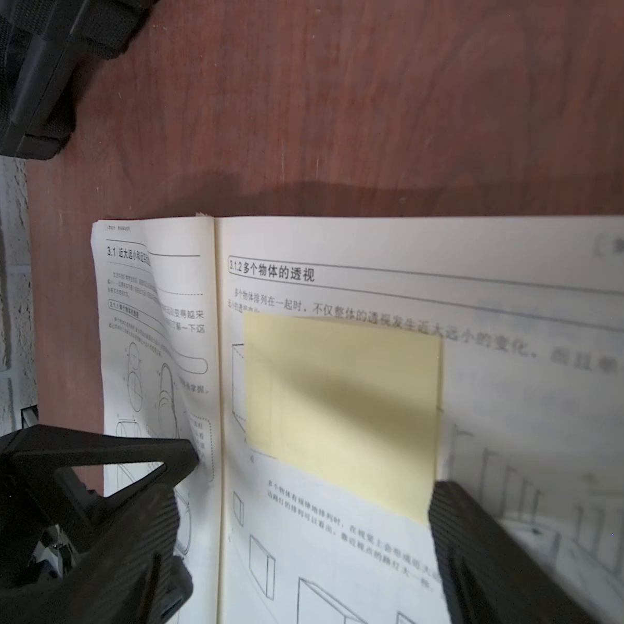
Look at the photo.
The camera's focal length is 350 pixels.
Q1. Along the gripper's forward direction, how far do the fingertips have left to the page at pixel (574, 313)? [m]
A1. 0.006 m

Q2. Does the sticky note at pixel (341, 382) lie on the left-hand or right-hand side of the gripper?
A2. right

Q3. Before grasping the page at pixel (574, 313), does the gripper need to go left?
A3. no

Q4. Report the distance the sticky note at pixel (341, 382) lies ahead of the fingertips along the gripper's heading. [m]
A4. 0.034 m

